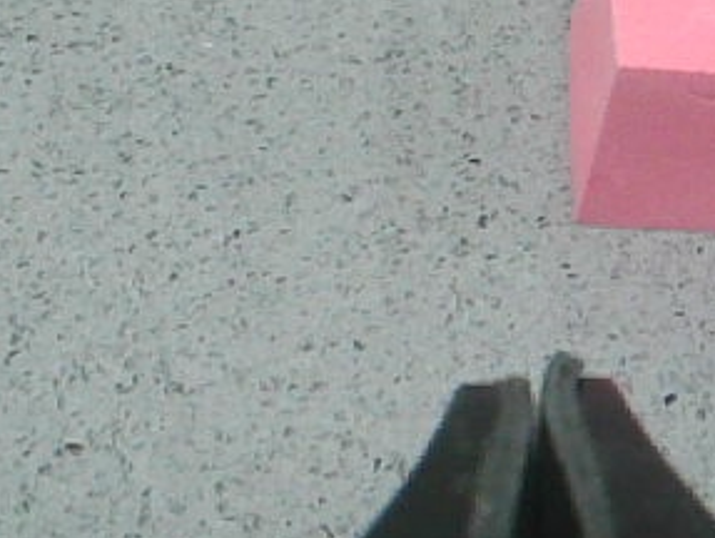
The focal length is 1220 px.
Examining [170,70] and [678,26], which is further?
[170,70]

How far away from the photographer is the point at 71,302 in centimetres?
28.5

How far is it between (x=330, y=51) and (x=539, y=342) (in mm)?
100

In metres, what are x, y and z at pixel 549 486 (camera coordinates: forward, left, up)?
(0.107, -0.017, -0.019)

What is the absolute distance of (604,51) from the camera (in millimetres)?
260

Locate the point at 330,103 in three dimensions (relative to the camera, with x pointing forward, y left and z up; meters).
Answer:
(0.314, 0.007, 0.042)

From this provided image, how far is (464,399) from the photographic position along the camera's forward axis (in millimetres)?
116

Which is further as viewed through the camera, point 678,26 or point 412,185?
point 412,185

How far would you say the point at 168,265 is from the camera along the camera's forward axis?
0.290 meters

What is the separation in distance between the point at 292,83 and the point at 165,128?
0.110ft

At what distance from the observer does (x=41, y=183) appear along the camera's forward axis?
0.302 meters

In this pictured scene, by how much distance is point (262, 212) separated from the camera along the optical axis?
29.7cm

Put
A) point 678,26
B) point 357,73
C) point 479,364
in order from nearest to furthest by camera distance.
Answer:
point 678,26, point 479,364, point 357,73

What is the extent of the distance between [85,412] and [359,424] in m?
0.057

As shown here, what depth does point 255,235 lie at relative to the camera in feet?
0.965

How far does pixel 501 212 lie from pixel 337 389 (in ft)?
0.198

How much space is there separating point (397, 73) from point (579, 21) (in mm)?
50

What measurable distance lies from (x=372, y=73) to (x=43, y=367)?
10.9 centimetres

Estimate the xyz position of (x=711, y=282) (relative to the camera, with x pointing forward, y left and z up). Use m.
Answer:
(0.285, -0.084, -0.004)

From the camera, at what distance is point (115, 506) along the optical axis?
26.0 centimetres

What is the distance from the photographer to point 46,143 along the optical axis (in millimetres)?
308

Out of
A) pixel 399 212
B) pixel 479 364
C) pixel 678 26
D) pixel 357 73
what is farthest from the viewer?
pixel 357 73
